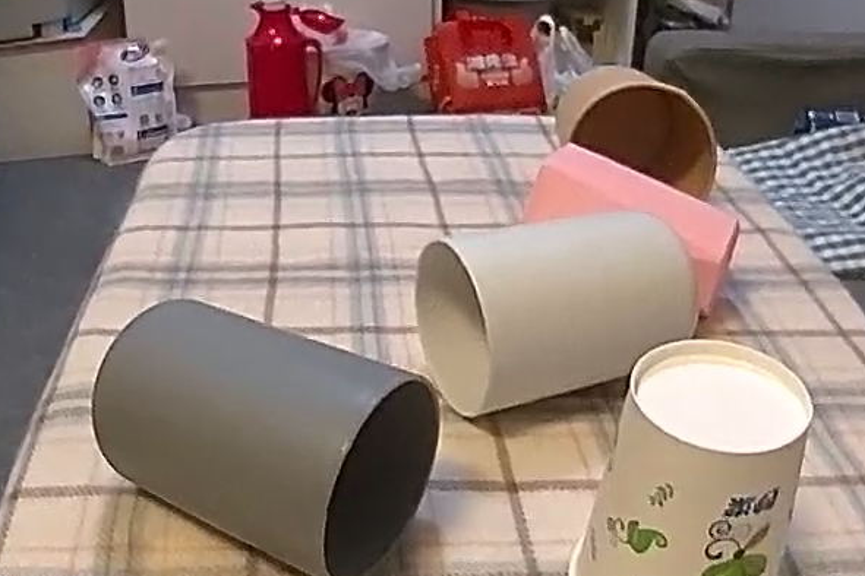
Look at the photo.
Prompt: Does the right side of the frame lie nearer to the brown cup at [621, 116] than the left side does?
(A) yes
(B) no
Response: (A)

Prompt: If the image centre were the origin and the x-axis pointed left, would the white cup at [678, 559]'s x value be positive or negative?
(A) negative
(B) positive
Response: (A)

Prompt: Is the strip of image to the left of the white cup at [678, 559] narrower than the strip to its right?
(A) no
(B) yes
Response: (A)

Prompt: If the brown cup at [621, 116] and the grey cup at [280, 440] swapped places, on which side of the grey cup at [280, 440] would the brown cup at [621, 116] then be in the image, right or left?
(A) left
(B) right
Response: (A)

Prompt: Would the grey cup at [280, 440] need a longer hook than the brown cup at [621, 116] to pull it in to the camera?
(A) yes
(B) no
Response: (B)

